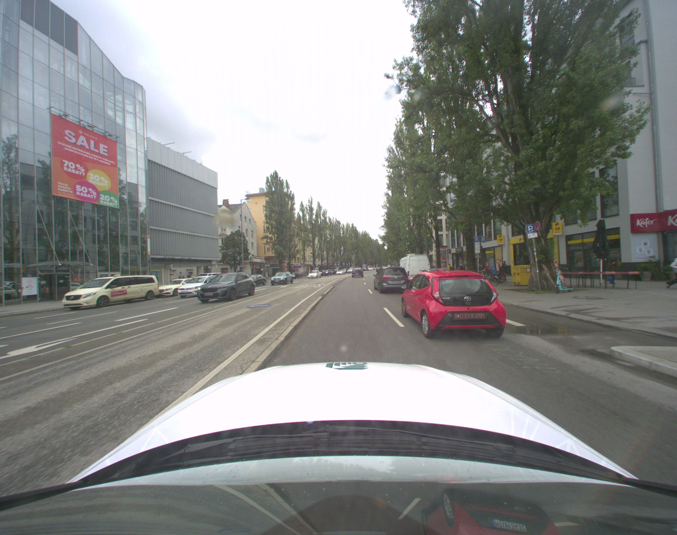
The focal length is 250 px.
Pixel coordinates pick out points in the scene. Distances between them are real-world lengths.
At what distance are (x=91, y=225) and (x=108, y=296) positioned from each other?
1525cm

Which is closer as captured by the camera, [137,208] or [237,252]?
[137,208]

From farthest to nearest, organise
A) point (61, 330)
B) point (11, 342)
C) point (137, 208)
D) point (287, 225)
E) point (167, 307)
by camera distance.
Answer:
point (287, 225)
point (137, 208)
point (167, 307)
point (61, 330)
point (11, 342)

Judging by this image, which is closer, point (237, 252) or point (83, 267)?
point (83, 267)

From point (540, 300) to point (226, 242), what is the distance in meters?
55.0

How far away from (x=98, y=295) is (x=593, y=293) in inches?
1015

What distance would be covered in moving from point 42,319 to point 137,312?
3628 mm

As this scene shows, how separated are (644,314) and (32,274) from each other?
34505 millimetres

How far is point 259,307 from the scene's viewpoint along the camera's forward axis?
9.90 meters

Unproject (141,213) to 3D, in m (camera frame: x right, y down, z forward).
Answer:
(-23.63, -6.02, 29.67)

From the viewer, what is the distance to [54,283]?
23.6 metres

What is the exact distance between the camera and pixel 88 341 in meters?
5.63

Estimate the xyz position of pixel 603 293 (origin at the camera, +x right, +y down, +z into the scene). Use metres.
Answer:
(11.20, 1.17, 10.91)

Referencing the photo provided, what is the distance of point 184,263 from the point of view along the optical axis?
40.5m

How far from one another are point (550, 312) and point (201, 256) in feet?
153

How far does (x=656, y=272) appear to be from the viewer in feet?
51.4

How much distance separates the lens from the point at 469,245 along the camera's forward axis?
2102 cm

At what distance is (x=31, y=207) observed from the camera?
21.3 meters

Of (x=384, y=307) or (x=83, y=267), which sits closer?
(x=384, y=307)

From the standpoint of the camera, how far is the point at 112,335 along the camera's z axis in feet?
20.0

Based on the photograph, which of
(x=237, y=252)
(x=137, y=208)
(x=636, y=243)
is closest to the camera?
(x=636, y=243)

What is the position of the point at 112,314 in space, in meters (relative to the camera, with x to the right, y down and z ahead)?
(-10.08, 2.09, 11.07)

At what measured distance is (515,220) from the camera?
1443 centimetres
